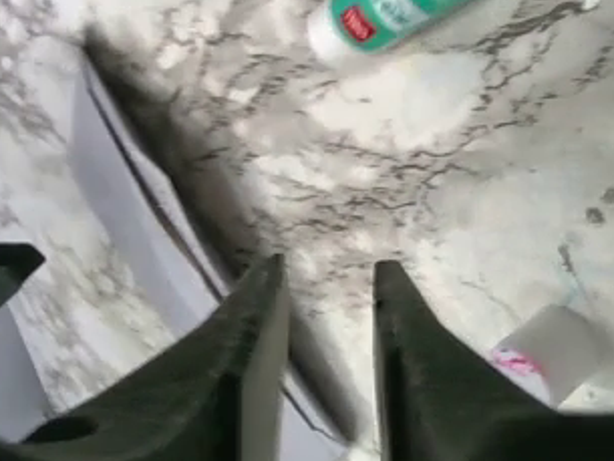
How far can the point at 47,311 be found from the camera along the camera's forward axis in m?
0.672

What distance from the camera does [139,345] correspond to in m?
0.497

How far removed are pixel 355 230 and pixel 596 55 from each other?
11.3 cm

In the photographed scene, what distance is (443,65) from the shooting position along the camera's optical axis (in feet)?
0.627

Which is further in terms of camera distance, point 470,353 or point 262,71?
point 262,71

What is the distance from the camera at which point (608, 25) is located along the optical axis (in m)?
0.150

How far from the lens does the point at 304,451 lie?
0.356 meters

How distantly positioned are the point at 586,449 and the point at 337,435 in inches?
11.86

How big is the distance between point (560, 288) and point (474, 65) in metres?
0.059

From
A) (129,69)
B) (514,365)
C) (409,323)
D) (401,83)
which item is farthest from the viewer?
(129,69)

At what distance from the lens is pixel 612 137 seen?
16.1 cm

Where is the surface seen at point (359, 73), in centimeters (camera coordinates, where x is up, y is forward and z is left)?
(4.4, 21.9, -1.5)

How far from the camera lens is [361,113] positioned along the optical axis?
0.226 m

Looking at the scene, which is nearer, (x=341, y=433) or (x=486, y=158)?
(x=486, y=158)

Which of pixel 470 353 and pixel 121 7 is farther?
pixel 121 7

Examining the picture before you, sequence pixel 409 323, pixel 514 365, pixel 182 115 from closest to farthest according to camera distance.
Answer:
pixel 409 323
pixel 514 365
pixel 182 115

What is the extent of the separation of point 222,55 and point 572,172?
14.4 centimetres

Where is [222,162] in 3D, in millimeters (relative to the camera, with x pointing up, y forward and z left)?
(27, 308, 32)

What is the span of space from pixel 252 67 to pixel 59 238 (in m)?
0.329

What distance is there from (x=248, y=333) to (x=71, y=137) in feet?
1.201

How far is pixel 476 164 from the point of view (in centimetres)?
19.7

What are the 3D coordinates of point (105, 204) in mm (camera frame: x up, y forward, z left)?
(15, 438, 109)

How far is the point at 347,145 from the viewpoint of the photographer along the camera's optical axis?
0.780 feet
